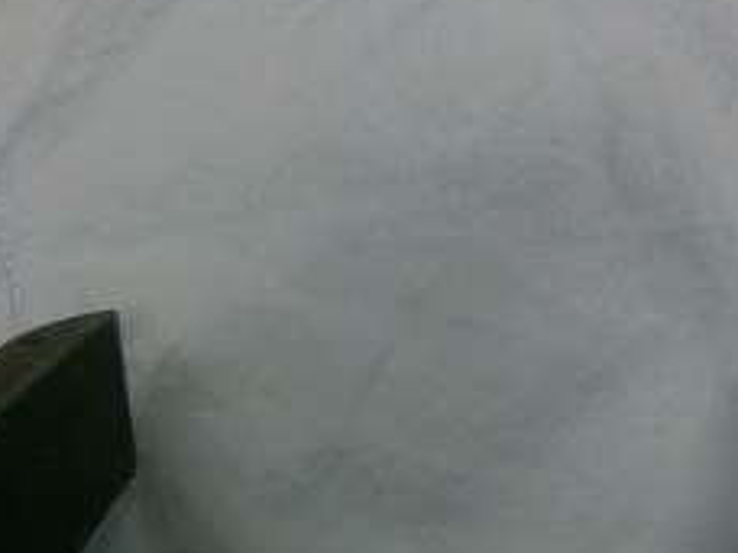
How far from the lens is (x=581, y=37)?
120 millimetres

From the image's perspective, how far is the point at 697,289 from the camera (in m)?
0.102

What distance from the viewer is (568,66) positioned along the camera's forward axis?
0.116 m

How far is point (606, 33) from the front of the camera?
0.122m
